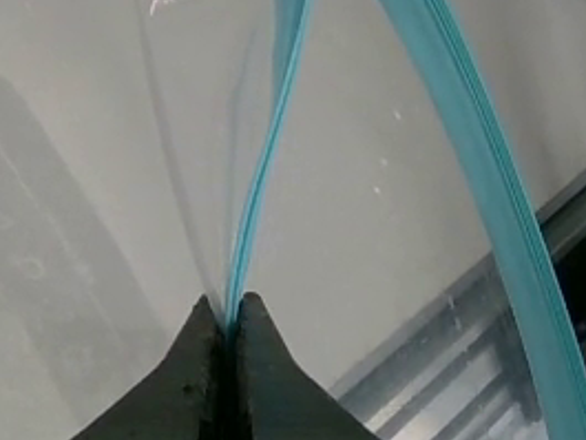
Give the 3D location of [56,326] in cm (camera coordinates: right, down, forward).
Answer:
(-9.5, 4.3, 34.3)

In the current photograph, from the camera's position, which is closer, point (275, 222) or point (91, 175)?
point (91, 175)

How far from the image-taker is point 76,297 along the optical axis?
1.140 ft

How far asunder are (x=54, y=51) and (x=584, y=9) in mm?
352

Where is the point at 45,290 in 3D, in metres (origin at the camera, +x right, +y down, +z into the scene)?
(-0.099, 0.028, 0.339)

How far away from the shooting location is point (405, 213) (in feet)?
1.509

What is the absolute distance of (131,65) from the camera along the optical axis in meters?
0.356

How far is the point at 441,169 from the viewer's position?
1.553 feet

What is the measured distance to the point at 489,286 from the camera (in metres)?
0.502

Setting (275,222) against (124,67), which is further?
(275,222)

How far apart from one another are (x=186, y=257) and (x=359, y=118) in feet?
0.390

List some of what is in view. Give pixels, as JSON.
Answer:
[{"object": "strip", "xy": [275, 91]}]

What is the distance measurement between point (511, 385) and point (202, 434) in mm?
456

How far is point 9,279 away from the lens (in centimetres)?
33.0

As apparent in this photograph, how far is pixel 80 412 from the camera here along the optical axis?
0.352 metres

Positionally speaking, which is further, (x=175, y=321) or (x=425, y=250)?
(x=425, y=250)

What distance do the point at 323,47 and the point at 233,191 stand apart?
8.6 centimetres

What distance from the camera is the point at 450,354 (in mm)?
485
